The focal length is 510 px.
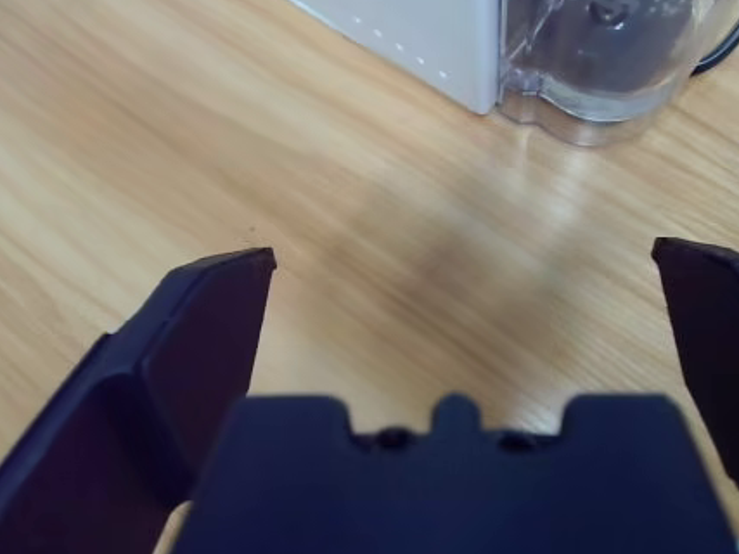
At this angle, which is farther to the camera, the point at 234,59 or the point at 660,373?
the point at 234,59

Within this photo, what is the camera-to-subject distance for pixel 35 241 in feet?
0.92

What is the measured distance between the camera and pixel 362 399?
22.9 cm

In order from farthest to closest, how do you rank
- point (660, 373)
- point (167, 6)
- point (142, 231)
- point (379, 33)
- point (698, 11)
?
point (167, 6)
point (142, 231)
point (379, 33)
point (660, 373)
point (698, 11)

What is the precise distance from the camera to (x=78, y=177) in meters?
0.28

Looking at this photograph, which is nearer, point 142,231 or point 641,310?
point 641,310

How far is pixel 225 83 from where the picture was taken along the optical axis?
0.897 feet

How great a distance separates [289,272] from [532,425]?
129mm

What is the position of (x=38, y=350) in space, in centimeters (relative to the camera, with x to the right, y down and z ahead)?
(-15.4, 3.5, 26.9)

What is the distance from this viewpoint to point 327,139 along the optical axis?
0.838 ft

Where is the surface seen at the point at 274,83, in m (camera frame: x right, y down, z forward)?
(-0.047, -0.096, 0.267)

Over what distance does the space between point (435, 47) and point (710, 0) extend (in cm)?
10.6

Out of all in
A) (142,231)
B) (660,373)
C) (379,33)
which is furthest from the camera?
(142,231)

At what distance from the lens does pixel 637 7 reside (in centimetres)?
13.5

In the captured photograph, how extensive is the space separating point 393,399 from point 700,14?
0.18 m

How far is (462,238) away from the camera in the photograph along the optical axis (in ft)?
0.76

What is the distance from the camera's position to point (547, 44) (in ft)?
0.56

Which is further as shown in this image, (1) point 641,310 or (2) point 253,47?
(2) point 253,47

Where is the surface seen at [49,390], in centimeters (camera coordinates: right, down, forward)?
(-14.7, 5.3, 26.4)

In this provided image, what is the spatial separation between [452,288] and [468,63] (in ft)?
0.31

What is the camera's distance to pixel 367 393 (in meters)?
0.23

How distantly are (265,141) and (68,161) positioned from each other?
10.2 centimetres

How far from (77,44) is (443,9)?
21.6 centimetres
